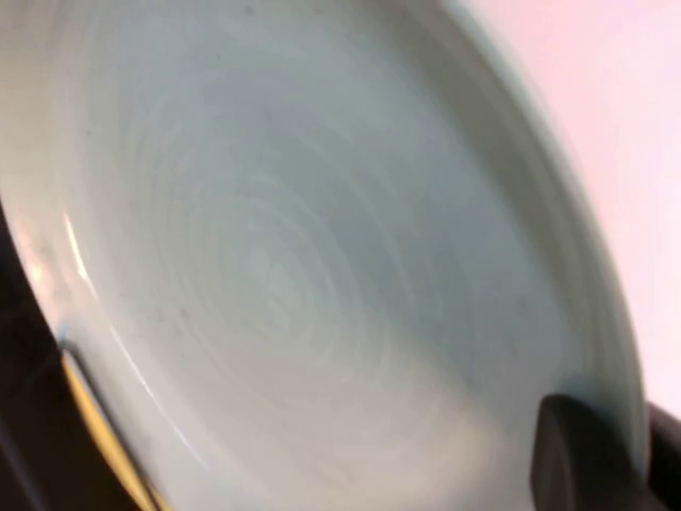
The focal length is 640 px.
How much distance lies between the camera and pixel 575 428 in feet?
0.323

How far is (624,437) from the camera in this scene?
0.102 metres

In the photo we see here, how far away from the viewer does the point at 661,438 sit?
0.096 metres
